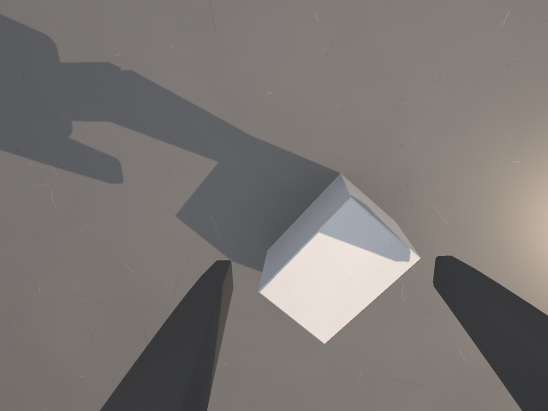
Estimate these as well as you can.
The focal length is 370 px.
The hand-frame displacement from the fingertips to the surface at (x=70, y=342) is 16 cm left, 9 cm down and 7 cm forward.
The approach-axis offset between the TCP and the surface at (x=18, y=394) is 7 cm.
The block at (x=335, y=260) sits 16 cm from the camera.
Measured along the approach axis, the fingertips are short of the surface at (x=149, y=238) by 6 cm.
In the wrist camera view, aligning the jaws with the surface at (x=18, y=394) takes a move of 20 cm left and 13 cm down.
